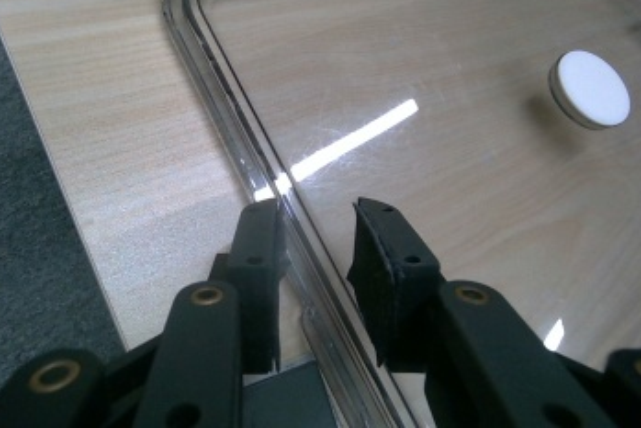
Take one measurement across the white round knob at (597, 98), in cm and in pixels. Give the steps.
Physical size: about 3.7 cm
Edge pixels: (558, 60), (621, 122)
Size in pixels = sqrt((621 - 558)^2 + (122 - 60)^2) = 88 px
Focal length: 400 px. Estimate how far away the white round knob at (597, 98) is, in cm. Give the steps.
Distance = focal length * physical size / size in pixels = 400 * 3.7 / 88 = 16.8 cm
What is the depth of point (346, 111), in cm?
14.0
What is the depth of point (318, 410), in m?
0.083
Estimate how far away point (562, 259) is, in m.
0.137
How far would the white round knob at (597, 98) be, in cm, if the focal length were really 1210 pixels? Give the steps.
Distance = focal length * physical size / size in pixels = 1210 * 3.7 / 88 = 50.9 cm
